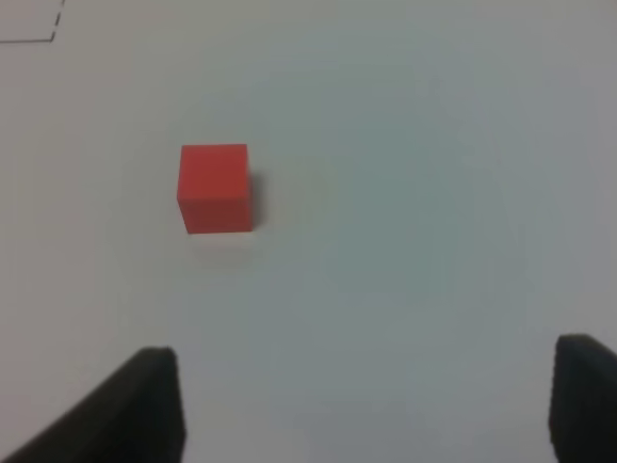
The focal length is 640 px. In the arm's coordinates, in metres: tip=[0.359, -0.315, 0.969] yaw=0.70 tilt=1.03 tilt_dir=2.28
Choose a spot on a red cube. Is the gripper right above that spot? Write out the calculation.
Red cube: pixel (216, 188)
Going straight down, the gripper lands: below the image
Offset right in the image ≈ -0.076 m
Offset up in the image ≈ 0.192 m
Image right, in the arm's axes = (cos(yaw), sin(yaw)) = (cos(0.70), sin(0.70)) = (0.765, 0.644)
Image up, in the arm's axes = (-sin(yaw), cos(yaw)) = (-0.644, 0.765)
Move = offset right × image right + offset up × image up = -0.076 × (0.765, 0.644) + 0.192 × (-0.644, 0.765) = (-0.182, 0.098) m
Goal = tip + move = (0.359, -0.315) + (-0.182, 0.098) = (0.177, -0.217) m
Length of the move = √((-0.182)² + 0.098²) = 0.207 m
Lined up (within 0.02 m)? 0.207 ≥ 0.02, so no
